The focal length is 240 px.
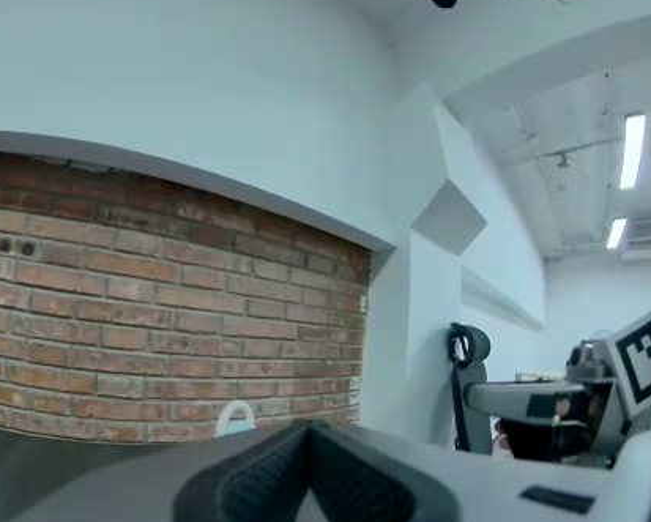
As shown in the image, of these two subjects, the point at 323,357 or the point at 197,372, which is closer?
the point at 197,372

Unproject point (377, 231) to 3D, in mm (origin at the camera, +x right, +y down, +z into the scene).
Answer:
(176, -103, 810)

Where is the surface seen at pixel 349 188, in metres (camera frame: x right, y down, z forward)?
(0.076, -0.233, 0.763)

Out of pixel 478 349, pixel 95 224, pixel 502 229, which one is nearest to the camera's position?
pixel 95 224

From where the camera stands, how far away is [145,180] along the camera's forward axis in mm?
524

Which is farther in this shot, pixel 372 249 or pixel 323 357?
pixel 372 249

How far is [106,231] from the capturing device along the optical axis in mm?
447

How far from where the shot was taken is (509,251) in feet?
6.334

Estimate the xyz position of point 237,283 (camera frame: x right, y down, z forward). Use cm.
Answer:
(-24.1, 5.6, 62.3)

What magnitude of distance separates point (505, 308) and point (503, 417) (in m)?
2.470

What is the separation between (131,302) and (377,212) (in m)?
0.780

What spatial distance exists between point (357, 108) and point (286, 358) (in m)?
0.961

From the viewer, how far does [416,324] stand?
30.03 inches

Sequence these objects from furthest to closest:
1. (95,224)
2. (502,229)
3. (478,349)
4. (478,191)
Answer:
(502,229)
(478,191)
(478,349)
(95,224)

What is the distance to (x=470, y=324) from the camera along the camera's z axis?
150.2cm

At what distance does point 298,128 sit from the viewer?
27.06 inches

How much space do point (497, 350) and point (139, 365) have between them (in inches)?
100.48

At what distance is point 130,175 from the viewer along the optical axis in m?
0.501

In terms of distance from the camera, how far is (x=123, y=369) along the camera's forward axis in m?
0.403

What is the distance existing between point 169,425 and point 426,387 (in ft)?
2.697

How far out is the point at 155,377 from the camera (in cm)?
44.1

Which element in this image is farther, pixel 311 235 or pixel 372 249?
pixel 372 249

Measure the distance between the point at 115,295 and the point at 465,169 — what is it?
1.219 meters
